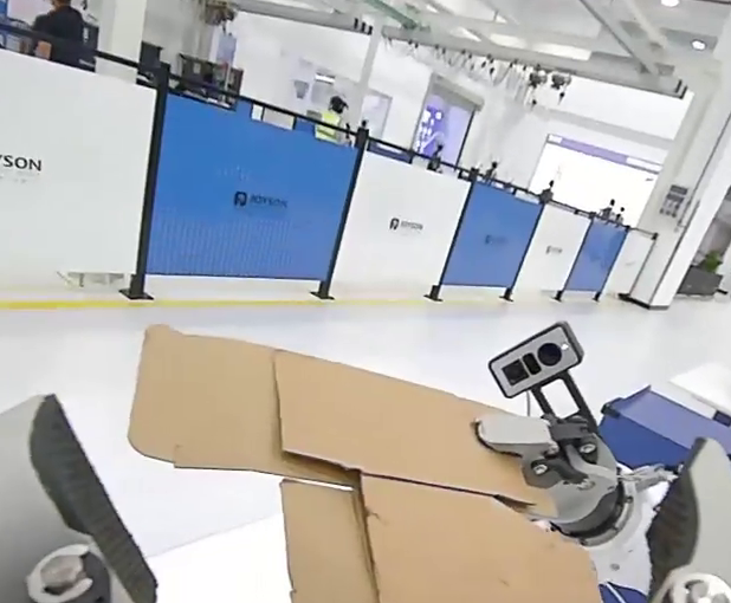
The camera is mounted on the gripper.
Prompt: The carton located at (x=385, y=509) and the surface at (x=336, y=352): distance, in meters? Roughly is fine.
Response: 2.98 m.

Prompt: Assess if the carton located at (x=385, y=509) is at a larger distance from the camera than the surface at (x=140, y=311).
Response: No.

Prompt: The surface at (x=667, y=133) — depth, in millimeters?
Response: 6490 mm.

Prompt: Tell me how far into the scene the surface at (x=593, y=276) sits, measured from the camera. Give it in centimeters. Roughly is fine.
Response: 638 cm.

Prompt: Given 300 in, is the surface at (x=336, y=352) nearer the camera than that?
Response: Yes.

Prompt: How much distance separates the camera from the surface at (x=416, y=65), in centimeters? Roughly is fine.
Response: 670 cm.

